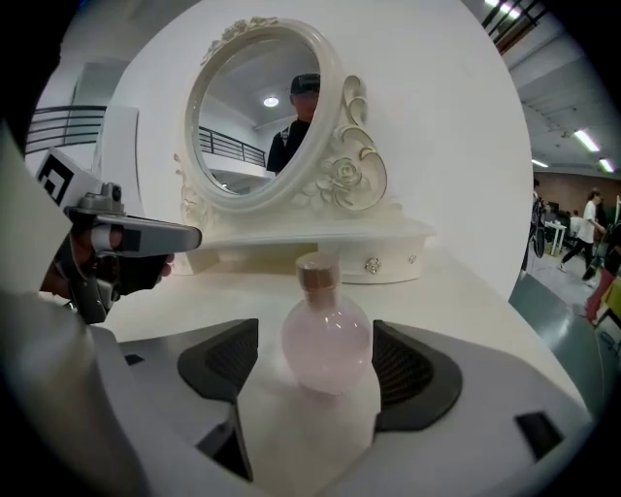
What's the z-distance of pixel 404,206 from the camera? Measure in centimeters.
28.0 centimetres.
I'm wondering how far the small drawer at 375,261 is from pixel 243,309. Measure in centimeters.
22.2 centimetres.
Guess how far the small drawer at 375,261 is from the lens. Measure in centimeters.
20.9 centimetres.
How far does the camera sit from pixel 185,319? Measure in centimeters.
19.7 centimetres.
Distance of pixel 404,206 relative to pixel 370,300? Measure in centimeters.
22.0 centimetres.
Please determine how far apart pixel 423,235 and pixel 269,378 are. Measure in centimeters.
25.9 centimetres.
